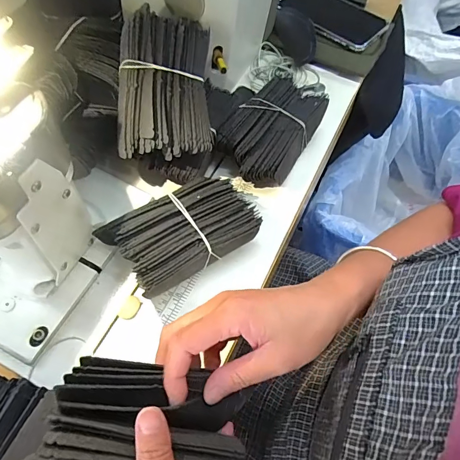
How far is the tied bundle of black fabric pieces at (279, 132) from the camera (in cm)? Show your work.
Opposite edges: (296, 85), (240, 175)
True span: about 12.3 cm
Span in the image = sqrt((296 - 240)^2 + (175 - 85)^2) = 106 px
Focal length: about 370 px
Depth = focal length * true span / span in the image = 370 * 12.3 / 106 = 42.9 cm
